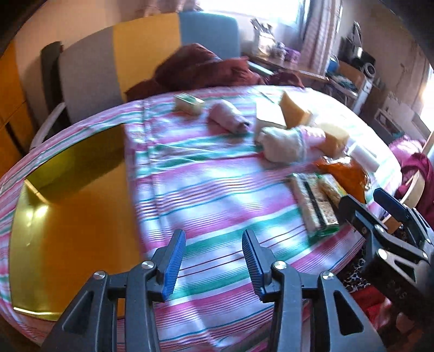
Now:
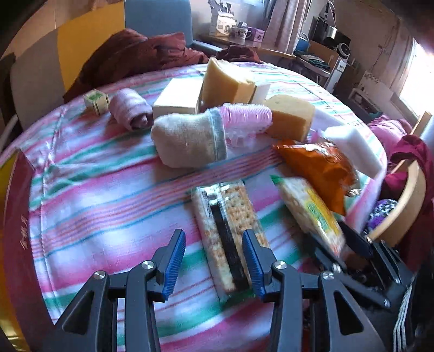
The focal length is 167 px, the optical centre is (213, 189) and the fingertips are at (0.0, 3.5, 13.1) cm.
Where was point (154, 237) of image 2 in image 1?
[271, 199]
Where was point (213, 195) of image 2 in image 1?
[303, 178]
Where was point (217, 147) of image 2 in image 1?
[301, 152]
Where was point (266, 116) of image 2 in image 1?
[323, 136]
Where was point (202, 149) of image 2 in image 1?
[294, 153]
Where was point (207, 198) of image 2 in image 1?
[301, 179]
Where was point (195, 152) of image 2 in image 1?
[290, 154]
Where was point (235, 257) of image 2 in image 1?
[318, 210]
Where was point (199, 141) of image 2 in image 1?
[292, 147]
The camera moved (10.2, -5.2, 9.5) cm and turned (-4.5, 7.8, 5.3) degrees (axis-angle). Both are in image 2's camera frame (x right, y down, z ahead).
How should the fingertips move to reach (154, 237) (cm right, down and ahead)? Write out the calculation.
Same point in image 1: (271, 199)
Lens distortion: too large to triangulate
Depth ≈ 13.6 cm
Right of the camera ≈ -5.2 cm
Down from the camera ≈ 4.3 cm
From the fingertips = (right, down, depth) - fingertips = (-5.2, 4.3, 13.6) - (0.0, 3.5, 13.1) = (-5.2, 0.8, 0.5) cm
Between the fingers? no
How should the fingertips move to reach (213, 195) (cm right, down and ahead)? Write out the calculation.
Same point in image 1: (303, 178)
Lens distortion: too large to triangulate
Depth ≈ 14.5 cm
Right of the camera = (x - centre x) × depth / focal length = (213 - 213) × 14.5 / 167 = 0.0 cm
Down from the camera = (y - centre y) × depth / focal length = (195 - 189) × 14.5 / 167 = 0.5 cm
From the fingertips = (right, down, depth) - fingertips = (0.0, 0.5, 14.5) - (0.0, 3.5, 13.1) = (0.0, -3.0, 1.4) cm
Between the fingers? no
